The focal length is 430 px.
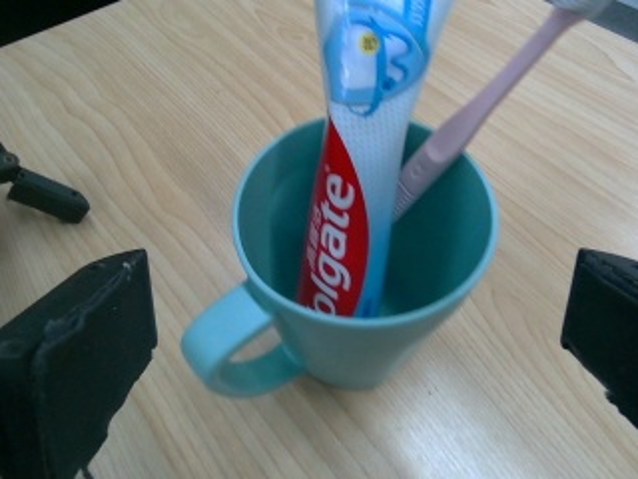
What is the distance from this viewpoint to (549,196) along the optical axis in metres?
0.267

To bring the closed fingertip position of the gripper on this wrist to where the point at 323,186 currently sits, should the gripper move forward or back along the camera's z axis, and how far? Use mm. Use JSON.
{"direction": "forward", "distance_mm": 28}

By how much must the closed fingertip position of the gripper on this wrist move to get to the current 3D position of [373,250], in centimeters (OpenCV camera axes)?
(1.0, -0.3, 3.8)

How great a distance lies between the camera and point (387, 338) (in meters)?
0.130

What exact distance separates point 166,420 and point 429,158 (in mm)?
167

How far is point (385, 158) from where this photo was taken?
0.133 m

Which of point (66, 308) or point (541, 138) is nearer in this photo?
point (66, 308)

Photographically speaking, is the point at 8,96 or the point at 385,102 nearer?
the point at 385,102

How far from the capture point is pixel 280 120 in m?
0.312

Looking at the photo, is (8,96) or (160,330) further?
(8,96)

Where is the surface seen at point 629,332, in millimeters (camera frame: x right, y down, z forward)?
(53, 16, 74)

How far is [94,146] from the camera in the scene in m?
0.306

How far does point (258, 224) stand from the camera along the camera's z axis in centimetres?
16.6

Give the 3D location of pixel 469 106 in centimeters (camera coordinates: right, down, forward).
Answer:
(4.9, -4.3, 14.1)

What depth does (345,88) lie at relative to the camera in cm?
12.1

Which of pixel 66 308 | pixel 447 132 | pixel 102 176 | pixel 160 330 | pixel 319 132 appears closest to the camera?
pixel 66 308

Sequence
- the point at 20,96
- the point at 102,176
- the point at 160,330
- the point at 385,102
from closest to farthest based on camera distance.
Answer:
the point at 385,102
the point at 160,330
the point at 102,176
the point at 20,96

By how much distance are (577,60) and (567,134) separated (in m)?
0.088

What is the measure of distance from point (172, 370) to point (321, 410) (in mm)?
77

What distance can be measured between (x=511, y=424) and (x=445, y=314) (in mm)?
105

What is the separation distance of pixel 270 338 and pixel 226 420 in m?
0.044

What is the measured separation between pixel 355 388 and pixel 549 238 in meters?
0.144

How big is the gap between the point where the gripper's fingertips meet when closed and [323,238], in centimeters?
3.8

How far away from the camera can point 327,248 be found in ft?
0.491

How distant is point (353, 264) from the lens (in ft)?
0.493

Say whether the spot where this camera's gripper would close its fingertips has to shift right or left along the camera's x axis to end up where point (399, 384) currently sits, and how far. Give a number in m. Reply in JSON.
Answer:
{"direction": "right", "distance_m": 0.030}

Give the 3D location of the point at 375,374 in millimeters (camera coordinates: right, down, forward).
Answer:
(24, 56, 179)
